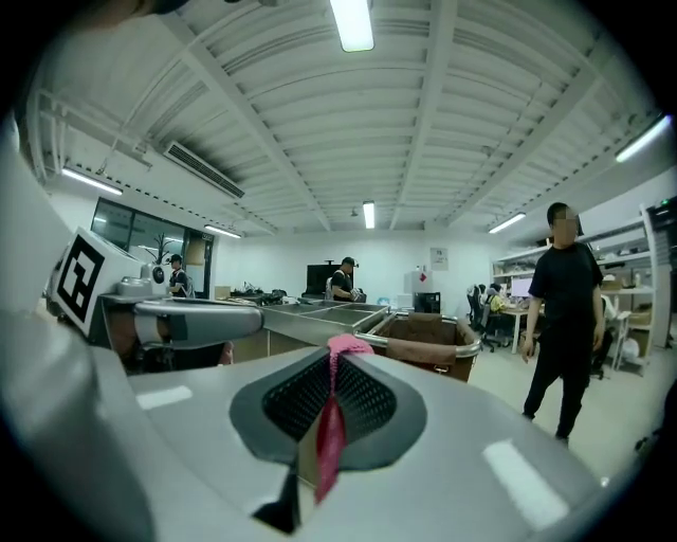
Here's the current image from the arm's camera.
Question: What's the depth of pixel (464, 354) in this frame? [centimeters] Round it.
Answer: 32

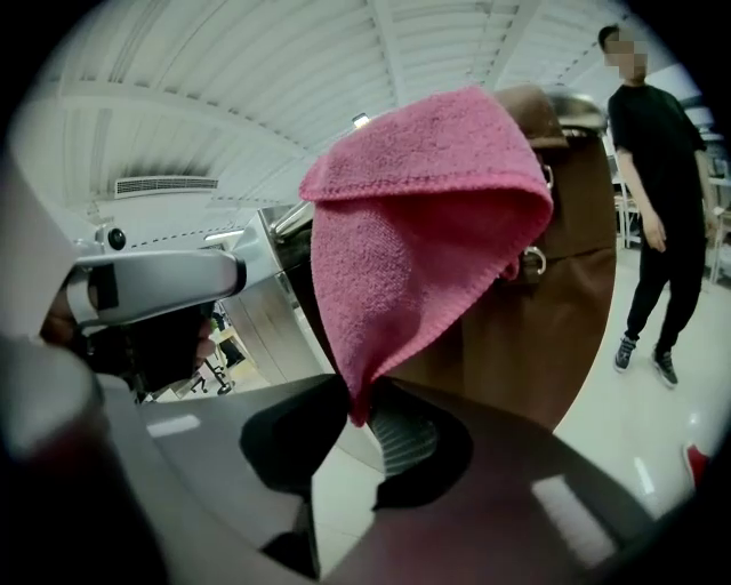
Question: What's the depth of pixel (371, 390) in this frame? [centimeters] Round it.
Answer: 9

